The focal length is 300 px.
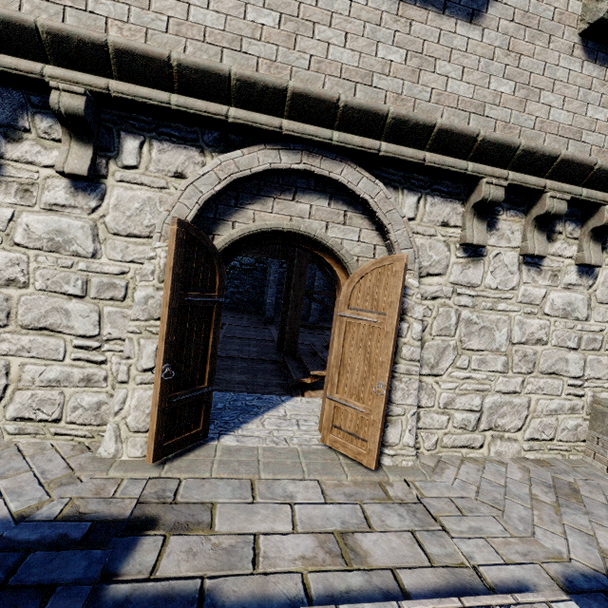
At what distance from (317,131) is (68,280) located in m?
3.35

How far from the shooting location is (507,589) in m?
2.45

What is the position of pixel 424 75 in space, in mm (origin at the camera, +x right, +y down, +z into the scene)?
(1438, -2735, 3639)

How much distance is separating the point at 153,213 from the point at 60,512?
306 centimetres

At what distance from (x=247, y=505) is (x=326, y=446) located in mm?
1545

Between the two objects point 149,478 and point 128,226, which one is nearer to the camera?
point 149,478

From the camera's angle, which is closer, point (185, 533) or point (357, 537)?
point (185, 533)

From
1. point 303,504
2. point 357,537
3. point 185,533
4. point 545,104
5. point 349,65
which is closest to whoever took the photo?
point 185,533

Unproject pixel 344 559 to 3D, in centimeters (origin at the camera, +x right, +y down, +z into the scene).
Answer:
(34, 217, 259)

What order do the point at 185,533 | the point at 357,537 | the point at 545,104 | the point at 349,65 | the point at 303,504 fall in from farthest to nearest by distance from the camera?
the point at 545,104
the point at 349,65
the point at 303,504
the point at 357,537
the point at 185,533

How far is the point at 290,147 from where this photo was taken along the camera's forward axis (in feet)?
12.0

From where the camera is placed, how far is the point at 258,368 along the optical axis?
7883mm

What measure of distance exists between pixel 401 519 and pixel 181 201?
4.16 m

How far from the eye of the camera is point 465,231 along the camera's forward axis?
4.19 meters

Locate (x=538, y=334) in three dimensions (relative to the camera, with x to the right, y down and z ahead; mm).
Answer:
(3584, 473, 4652)

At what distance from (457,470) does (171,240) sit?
15.4 ft

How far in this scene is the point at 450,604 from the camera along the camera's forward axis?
5.76 feet

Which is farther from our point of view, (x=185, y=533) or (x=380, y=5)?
(x=380, y=5)

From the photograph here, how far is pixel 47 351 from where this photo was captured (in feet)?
11.5

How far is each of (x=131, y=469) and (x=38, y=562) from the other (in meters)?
1.10

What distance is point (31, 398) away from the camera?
3525 mm

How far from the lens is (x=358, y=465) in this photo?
3.93 meters

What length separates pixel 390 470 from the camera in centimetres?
390
